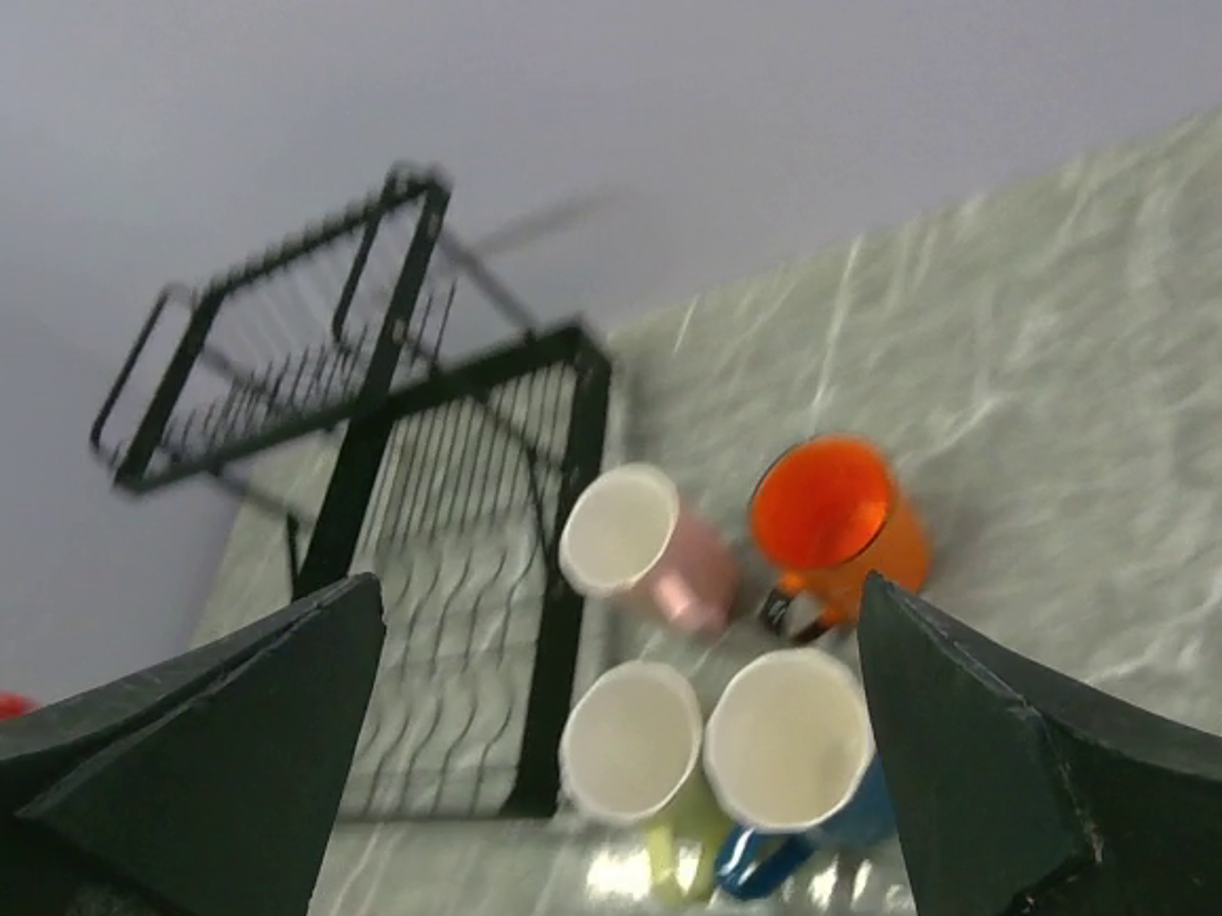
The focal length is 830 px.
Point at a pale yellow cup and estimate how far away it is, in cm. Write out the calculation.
Location: (632, 743)
Endpoints: (613, 670), (671, 901)
Span in pixels = sqrt((671 - 613)**2 + (901 - 670)**2) = 238 px
True span ~ 11.8 cm
Depth = focal length * true span / span in pixels = 830 * 11.8 / 238 = 41.2 cm
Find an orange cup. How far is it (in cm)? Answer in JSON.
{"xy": [832, 518], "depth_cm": 53.0}
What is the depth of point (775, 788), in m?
0.383
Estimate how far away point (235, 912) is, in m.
0.098
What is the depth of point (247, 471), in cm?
103.4
